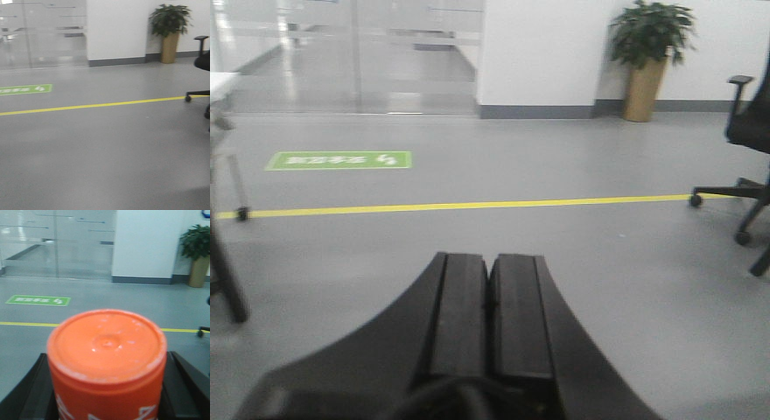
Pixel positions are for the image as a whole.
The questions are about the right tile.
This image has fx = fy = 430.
closer to camera (pixel (540, 338) vs pixel (455, 134)) ... Pixel (540, 338).
real distance pixel (540, 338) to the chair leg at pixel (227, 270) ... 1.43 m.
spatial distance pixel (301, 155) to pixel (518, 130) ... 1.53 m.
measured distance pixel (518, 177) to pixel (409, 399) ... 2.40 m.
closer one (the chair leg at pixel (227, 270), pixel (518, 177)) ... The chair leg at pixel (227, 270).
measured depth of pixel (518, 130) ... 3.26 m.
